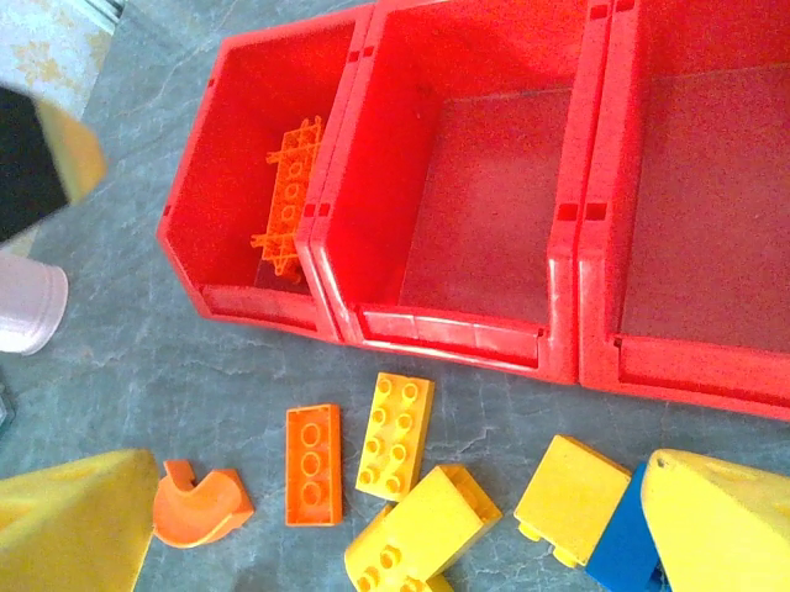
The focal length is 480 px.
> Would the fingertips stop short of the smooth-faced yellow block at (574, 492) with the gripper advancing 5 cm?
Yes.
> Judging by the picture, is the gripper right of the blue brick at (623, 560) or left of it?
Left.
> Is the end effector positioned to the right of the smooth-faced yellow block at (574, 492)?
No.
> Does moving the gripper forward 2 cm result in the fingertips passing the blue brick at (623, 560)?
No.
> Which vertical direction in the frame moves the gripper toward the smooth-faced yellow block at (574, 492)?
Down.
